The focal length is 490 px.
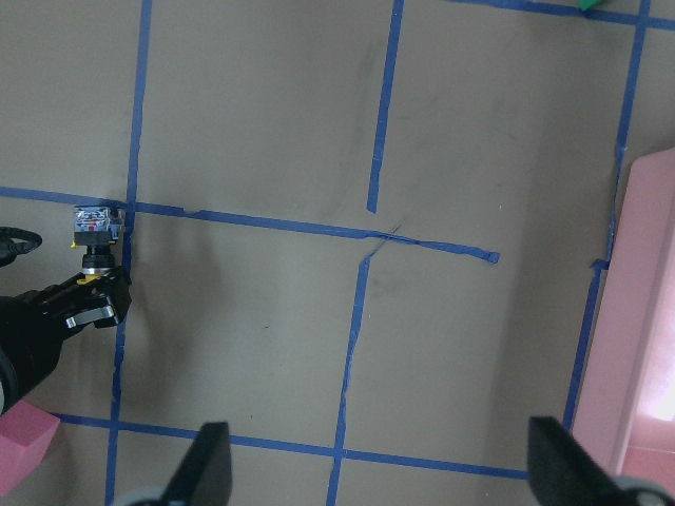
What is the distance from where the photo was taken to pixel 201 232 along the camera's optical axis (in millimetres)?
499

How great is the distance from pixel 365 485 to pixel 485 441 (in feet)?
0.45

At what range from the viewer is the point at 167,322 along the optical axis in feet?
1.68

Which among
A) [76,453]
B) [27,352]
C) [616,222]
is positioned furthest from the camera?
[76,453]

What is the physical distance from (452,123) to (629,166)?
18.0 centimetres

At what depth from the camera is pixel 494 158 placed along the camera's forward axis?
1.593ft

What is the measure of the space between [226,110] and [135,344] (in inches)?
10.23

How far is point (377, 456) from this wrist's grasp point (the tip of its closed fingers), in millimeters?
398

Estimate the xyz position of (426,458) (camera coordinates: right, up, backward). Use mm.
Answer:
(94, -218, -524)

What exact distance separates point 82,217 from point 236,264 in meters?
0.15

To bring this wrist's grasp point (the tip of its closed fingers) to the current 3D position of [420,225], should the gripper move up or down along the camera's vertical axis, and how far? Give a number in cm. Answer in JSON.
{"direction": "up", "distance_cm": 8.8}

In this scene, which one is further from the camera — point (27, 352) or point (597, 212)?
point (597, 212)

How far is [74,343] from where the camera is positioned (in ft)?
1.69

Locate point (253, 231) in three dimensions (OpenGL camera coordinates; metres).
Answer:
(-0.087, 0.024, -0.498)

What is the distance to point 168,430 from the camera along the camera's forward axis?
0.52m

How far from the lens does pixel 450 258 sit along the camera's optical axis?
498 mm

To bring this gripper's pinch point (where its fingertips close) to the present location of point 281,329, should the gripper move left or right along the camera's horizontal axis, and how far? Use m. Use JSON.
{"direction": "left", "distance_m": 0.072}

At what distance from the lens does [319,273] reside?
1.647 feet

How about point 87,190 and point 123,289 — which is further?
point 87,190

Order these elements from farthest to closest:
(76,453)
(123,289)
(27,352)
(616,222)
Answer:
(76,453) > (616,222) > (123,289) > (27,352)

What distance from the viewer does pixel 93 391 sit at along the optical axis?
521mm

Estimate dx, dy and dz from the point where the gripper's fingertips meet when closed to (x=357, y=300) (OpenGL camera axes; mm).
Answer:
(7, 10, -344)

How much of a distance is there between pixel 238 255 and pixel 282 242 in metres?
0.05

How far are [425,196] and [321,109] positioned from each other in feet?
0.44

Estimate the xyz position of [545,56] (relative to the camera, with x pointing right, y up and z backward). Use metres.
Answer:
(0.200, 0.192, -0.473)

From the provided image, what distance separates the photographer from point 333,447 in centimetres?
52.4

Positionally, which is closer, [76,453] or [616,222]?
[616,222]
